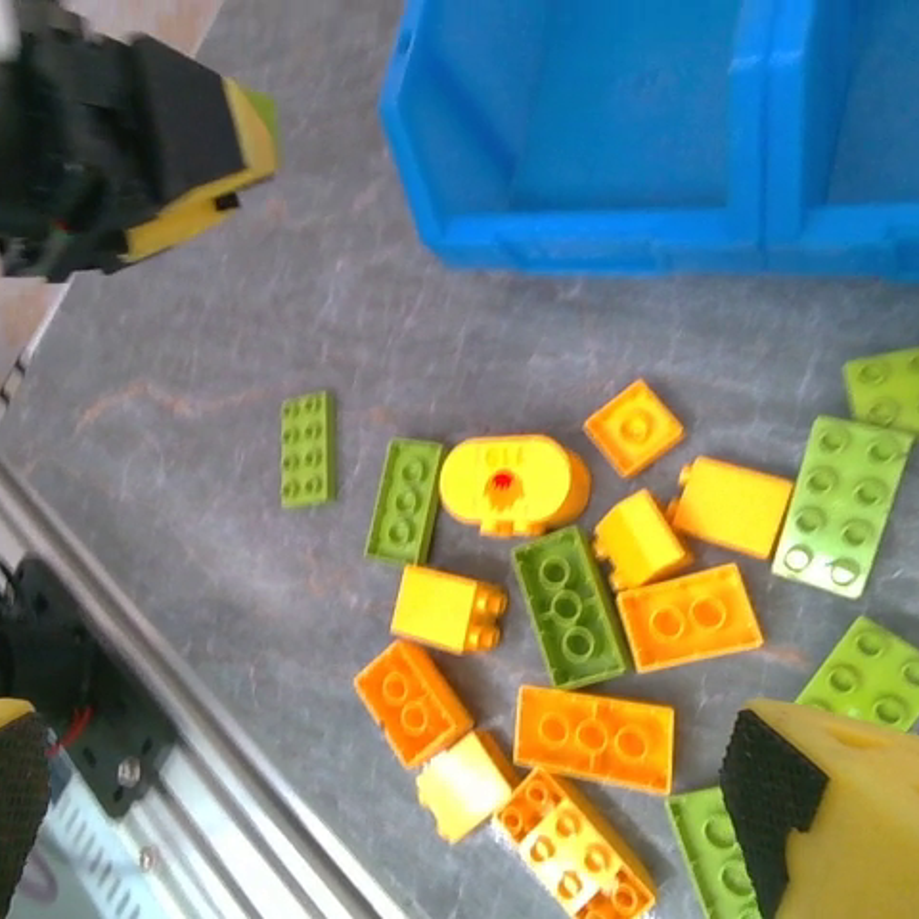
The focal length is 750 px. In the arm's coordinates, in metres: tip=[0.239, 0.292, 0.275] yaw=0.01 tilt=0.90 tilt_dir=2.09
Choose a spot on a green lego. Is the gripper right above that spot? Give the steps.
Green lego: pixel (877, 678)
Where the gripper would land: (716, 697)
Error right in the image ≈ 0.057 m
Error up in the image ≈ 0.006 m
Image right, in the arm's axes = (cos(yaw), sin(yaw)) = (cos(0.01), sin(0.01)) = (1.000, 0.010)
Image up, in the arm's axes = (-sin(yaw), cos(yaw)) = (-0.010, 1.000)
Move = error right · image right + error up · image up = 0.057 · (1.000, 0.010) + 0.006 · (-0.010, 1.000) = (0.057, 0.007) m
Goal = tip + move = (0.239, 0.292) + (0.057, 0.007) = (0.296, 0.299) m
Distance to move = √(0.057² + 0.007²) = 0.057 m
Lined up (within 0.02 m)? 0.057 ≥ 0.02, so no
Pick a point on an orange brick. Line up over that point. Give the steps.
Orange brick: pixel (694, 617)
Where the gripper would land: (716, 697)
Error right in the image ≈ -0.002 m
Error up in the image ≈ 0.031 m
Image right, in the arm's axes = (cos(yaw), sin(yaw)) = (cos(0.01), sin(0.01)) = (1.000, 0.010)
Image up, in the arm's axes = (-sin(yaw), cos(yaw)) = (-0.010, 1.000)
Move = error right · image right + error up · image up = -0.002 · (1.000, 0.010) + 0.031 · (-0.010, 1.000) = (-0.002, 0.031) m
Goal = tip + move = (0.239, 0.292) + (-0.002, 0.031) = (0.237, 0.323) m
Distance to move = √((-0.002)² + 0.031²) = 0.031 m
Lined up already (within 0.02 m)? 0.031 ≥ 0.02, so no
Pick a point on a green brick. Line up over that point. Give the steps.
Green brick: pixel (852, 468)
Where the gripper would land: (716, 697)
Error right in the image ≈ 0.062 m
Error up in the image ≈ 0.082 m
Image right, in the arm's axes = (cos(yaw), sin(yaw)) = (cos(0.01), sin(0.01)) = (1.000, 0.010)
Image up, in the arm's axes = (-sin(yaw), cos(yaw)) = (-0.010, 1.000)
Move = error right · image right + error up · image up = 0.062 · (1.000, 0.010) + 0.082 · (-0.010, 1.000) = (0.061, 0.083) m
Goal = tip + move = (0.239, 0.292) + (0.061, 0.083) = (0.300, 0.375) m
Distance to move = √(0.061² + 0.083²) = 0.103 m
Lined up already (within 0.02 m)? 0.103 ≥ 0.02, so no
